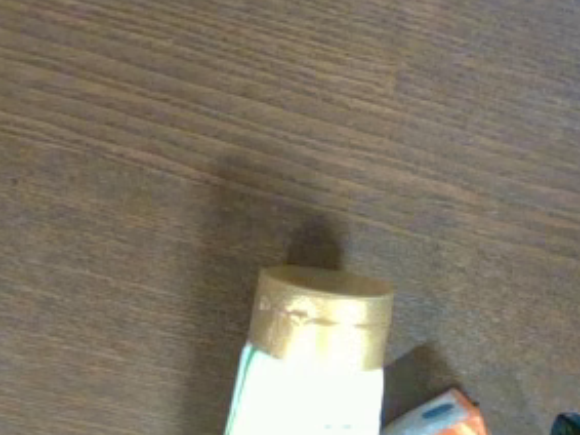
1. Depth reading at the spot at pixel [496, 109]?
10.6 inches
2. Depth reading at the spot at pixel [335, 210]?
10.4 inches
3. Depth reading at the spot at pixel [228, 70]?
9.9 inches
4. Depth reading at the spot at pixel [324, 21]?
10.1 inches
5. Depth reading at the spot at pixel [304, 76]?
10.1 inches
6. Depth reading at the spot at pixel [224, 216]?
10.1 inches
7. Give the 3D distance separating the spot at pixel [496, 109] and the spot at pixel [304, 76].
3.0 inches
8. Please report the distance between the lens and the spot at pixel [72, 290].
9.8 inches
